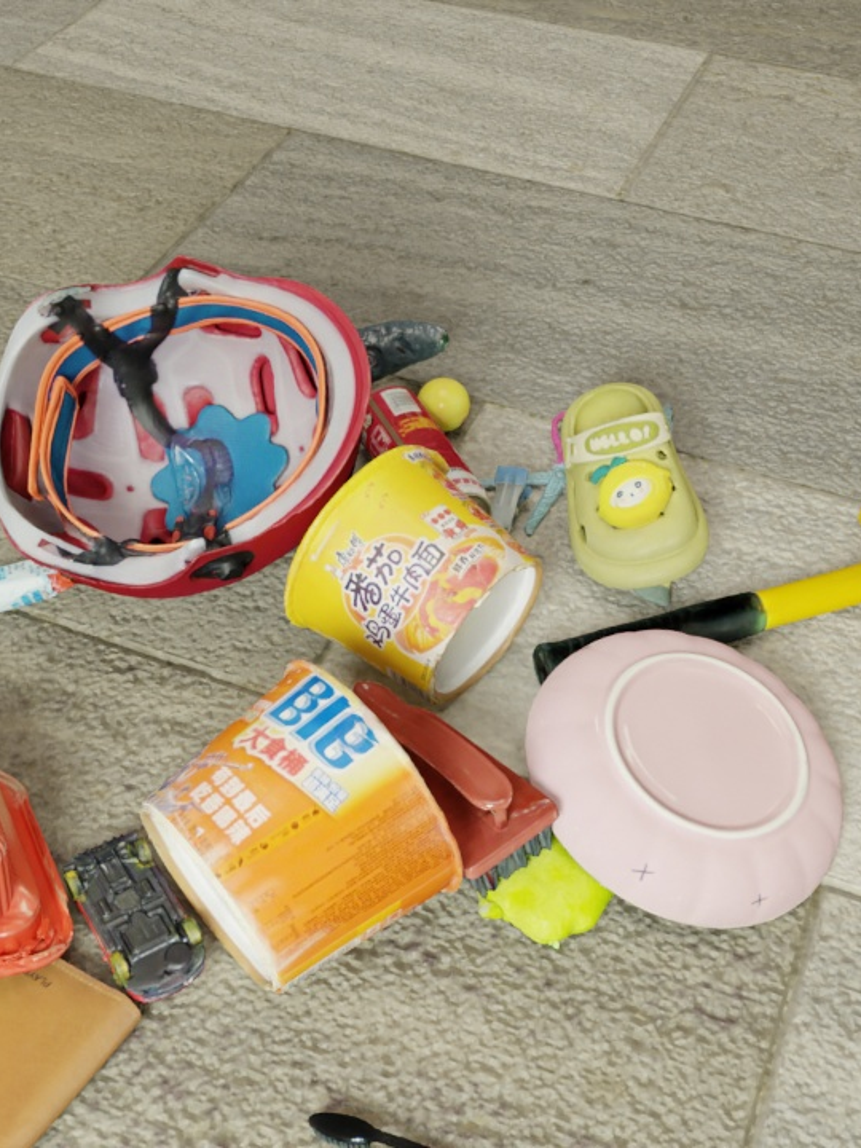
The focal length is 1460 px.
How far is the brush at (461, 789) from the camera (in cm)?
81.7
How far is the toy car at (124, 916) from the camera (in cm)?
78.4
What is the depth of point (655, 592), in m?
1.021
